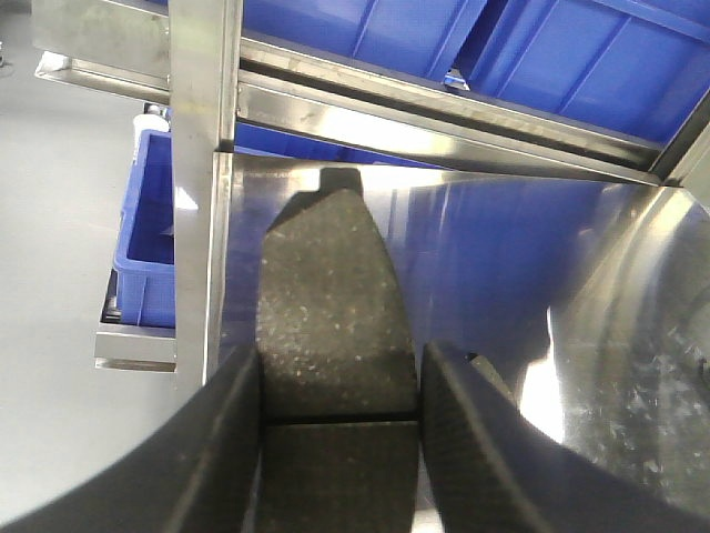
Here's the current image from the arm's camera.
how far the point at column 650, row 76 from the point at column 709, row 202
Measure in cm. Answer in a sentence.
The distance separating the point at column 650, row 76 and the point at column 709, row 202 is roughly 24.9 cm.
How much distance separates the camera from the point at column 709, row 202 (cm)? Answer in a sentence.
From the look of it, the point at column 709, row 202 is 82.8 cm from the camera.
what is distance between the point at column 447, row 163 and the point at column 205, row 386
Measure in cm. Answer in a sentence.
Between the point at column 447, row 163 and the point at column 205, row 386, the distance is 59.9 cm.
